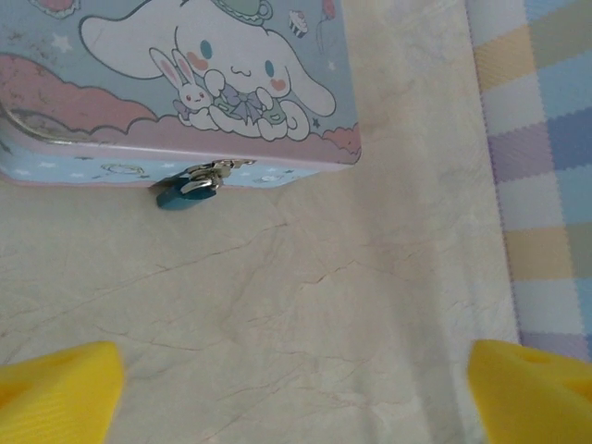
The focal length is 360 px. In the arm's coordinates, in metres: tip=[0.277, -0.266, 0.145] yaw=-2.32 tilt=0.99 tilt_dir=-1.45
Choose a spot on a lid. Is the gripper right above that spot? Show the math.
Lid: at (163, 79)
Going straight down, the gripper lands at: (117, 337)
Offset right in the picture ≈ -0.020 m, ignoring height (the point only appears right of the landing spot because of the viewpoint)
Offset up in the picture ≈ 0.098 m
Picture right, in the arm's axes = (cos(yaw), sin(yaw)) = (cos(-2.32), sin(-2.32)) = (-0.681, -0.732)
Picture up, in the arm's axes = (-sin(yaw), cos(yaw)) = (0.732, -0.681)
Move = offset right × picture right + offset up × picture up = -0.020 × (-0.681, -0.732) + 0.098 × (0.732, -0.681) = (0.085, -0.052) m
Target = tip + move = (0.277, -0.266) + (0.085, -0.052) = (0.362, -0.318) m
Length of the move = √(0.085² + (-0.052)²) = 0.100 m
Lined up (within 0.02 m)? 0.100 ≥ 0.02, so no
